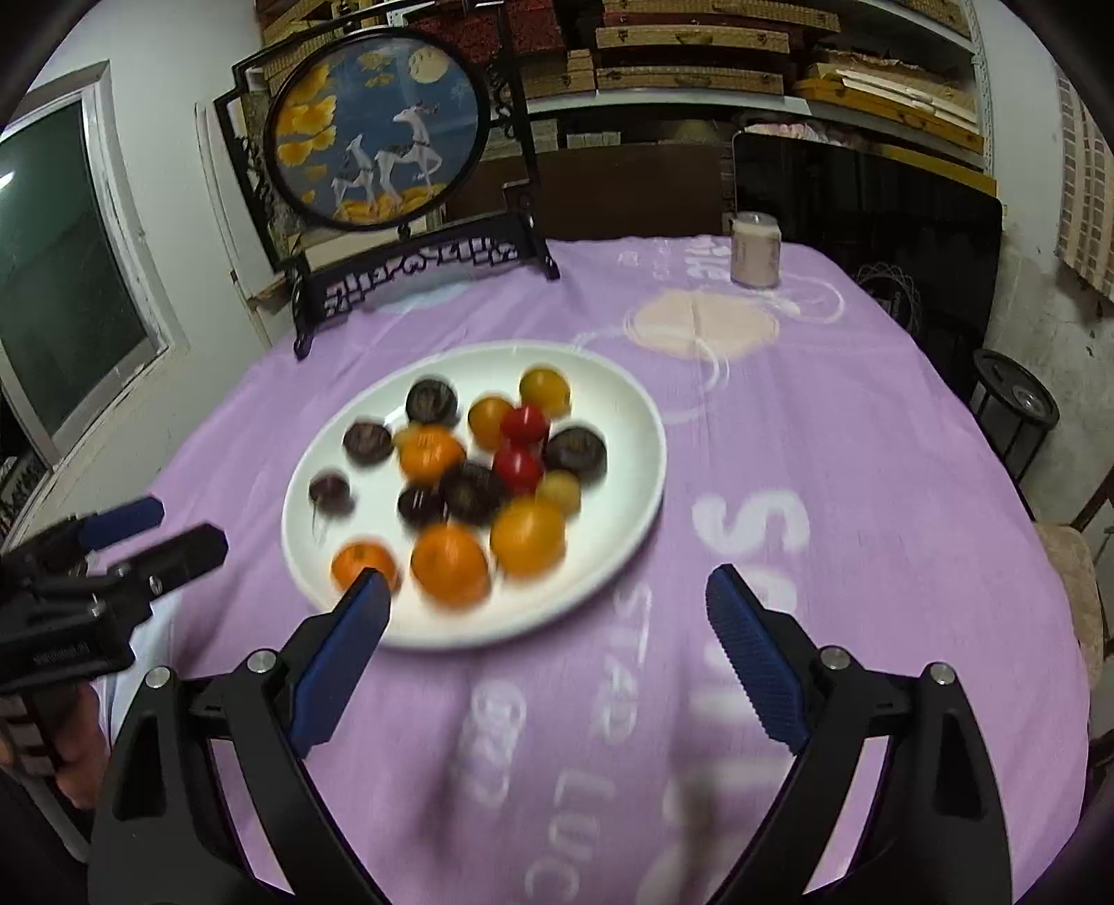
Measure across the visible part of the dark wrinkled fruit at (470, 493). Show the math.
True size ≈ 3.4 cm
Opposite edges: (453, 516), (489, 468)
Size in the image = √((489 - 453)² + (516 - 468)²) = 60 px
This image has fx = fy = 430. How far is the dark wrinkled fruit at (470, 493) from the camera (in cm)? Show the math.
Distance = focal length · true size / size in the image = 430 · 3.4 / 60 = 24.4 cm
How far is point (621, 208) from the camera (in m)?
1.046
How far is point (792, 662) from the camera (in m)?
0.067
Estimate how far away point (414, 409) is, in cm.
31.1
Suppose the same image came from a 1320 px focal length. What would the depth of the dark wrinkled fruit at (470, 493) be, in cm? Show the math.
Distance = focal length · true size / size in the image = 1320 · 3.4 / 60 = 74.8 cm
